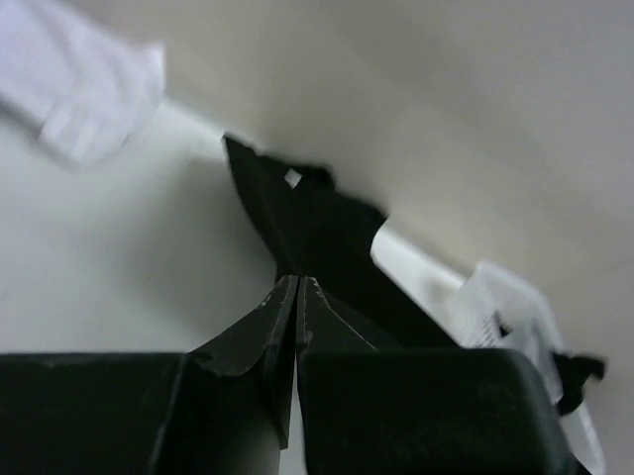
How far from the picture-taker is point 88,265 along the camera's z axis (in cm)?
38.4

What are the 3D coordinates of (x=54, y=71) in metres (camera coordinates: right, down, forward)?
(-0.265, -0.179, 0.398)

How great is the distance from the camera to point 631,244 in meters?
0.760

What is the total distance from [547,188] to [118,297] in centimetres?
68.3

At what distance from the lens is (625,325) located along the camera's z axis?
29.90 inches

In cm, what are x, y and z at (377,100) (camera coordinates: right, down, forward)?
(9.9, -20.7, 55.8)

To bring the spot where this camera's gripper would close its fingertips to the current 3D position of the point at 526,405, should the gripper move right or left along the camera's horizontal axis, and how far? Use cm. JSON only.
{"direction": "right", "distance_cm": 2.2}

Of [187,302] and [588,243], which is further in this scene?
[588,243]

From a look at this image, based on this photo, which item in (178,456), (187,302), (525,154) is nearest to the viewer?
(178,456)

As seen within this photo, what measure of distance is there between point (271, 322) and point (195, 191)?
0.445 meters

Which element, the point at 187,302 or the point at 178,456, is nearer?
the point at 178,456

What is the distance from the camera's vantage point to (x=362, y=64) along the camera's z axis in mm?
517

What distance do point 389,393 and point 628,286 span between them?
39.20 inches

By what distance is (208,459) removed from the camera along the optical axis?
4.2 cm

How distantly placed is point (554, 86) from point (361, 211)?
13.48 inches

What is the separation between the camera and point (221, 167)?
55.7cm

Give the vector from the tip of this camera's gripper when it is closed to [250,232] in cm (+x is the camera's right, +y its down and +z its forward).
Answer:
(-7.8, -3.2, 38.8)

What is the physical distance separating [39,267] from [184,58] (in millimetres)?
340

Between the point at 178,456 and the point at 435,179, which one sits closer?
the point at 178,456

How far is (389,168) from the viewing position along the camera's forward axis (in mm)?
659

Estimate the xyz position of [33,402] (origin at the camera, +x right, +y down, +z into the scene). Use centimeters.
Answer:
(-2.3, 1.3, 3.1)

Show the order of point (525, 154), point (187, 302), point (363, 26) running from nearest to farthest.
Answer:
point (187, 302) → point (363, 26) → point (525, 154)

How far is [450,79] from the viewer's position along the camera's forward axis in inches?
20.62

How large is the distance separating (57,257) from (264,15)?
0.368 meters

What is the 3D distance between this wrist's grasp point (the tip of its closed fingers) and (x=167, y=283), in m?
0.319

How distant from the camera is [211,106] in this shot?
0.587 metres

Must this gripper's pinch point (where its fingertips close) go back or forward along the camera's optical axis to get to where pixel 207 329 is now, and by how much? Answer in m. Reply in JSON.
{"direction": "forward", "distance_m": 0.284}
